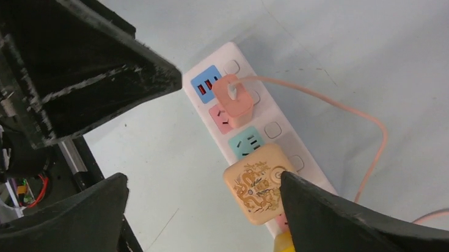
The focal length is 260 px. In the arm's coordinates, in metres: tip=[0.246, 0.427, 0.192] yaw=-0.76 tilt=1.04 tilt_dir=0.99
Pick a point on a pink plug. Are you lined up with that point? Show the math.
Pink plug: at (233, 98)
Spot straight below the gripper: (231, 178)
Error right in the image: about 0.000 m
Error up in the image: about 0.076 m
Image right, in the arm's axes = (cos(yaw), sin(yaw)) = (cos(-0.76), sin(-0.76)) = (0.725, -0.689)
Image up, in the arm's axes = (-sin(yaw), cos(yaw)) = (0.689, 0.725)
Move = error right * image right + error up * image up = 0.000 * (0.725, -0.689) + 0.076 * (0.689, 0.725) = (0.052, 0.055) m
New position = tip + move = (0.246, 0.427) + (0.052, 0.055) = (0.298, 0.482) m
Distance to move = sqrt(0.052^2 + 0.055^2) = 0.076 m
Lined up (within 0.02 m)? 0.076 >= 0.02, so no
